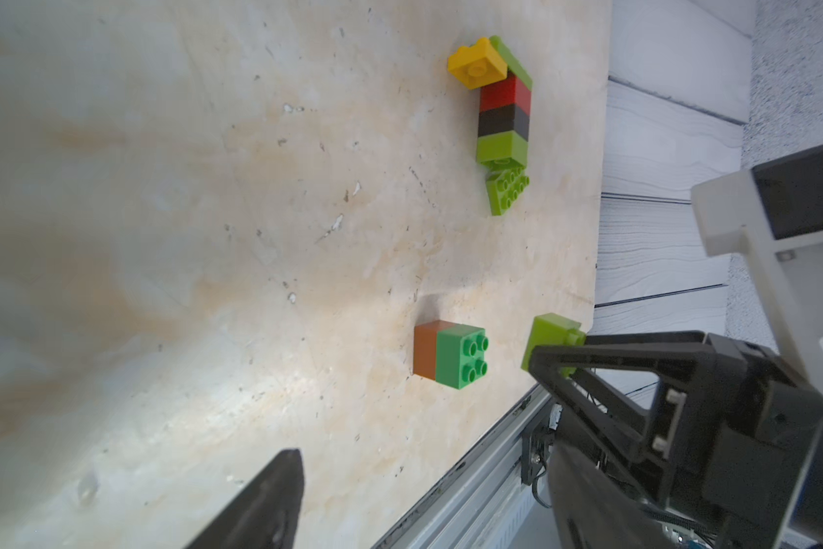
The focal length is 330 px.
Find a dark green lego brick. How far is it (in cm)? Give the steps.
Pixel: (462, 341)
Opposite edges: (437, 355), (483, 357)
Size in the image = √((483 - 437)² + (357 - 355)²) = 46 px
Real size ≈ 3.1 cm
Depth = focal length × real size / size in the image = 330 × 3.1 / 46 = 22.2 cm
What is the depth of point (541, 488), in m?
0.424
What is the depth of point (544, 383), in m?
0.180
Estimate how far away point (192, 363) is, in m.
0.122
